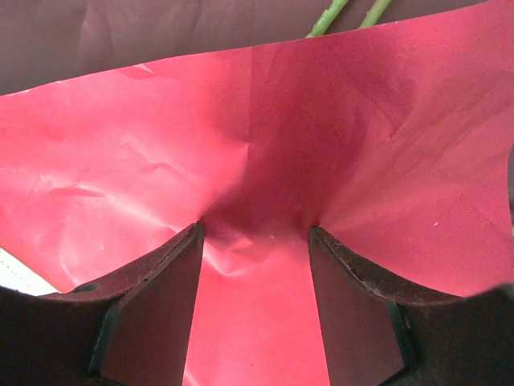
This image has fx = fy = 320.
Prompt: How distant is the green stems at (x=329, y=19) from the gripper fingertips in inches? Use a full sentence.
Response: The green stems at (x=329, y=19) sits 3.8 inches from the gripper's fingertips.

Prompt: Depth estimate for the puckered crimson paper at (x=361, y=161), please. (Unit: inches) Use a full sentence.
Response: From the lens, the puckered crimson paper at (x=361, y=161) is about 5.2 inches away.

Prompt: What lateral offset do the fingertips have to make up to be aligned with the puckered crimson paper at (x=361, y=161) in inches? Use a full sentence.
Response: The arm's lateral step to align the jaws with the puckered crimson paper at (x=361, y=161) is 1.8 inches right.

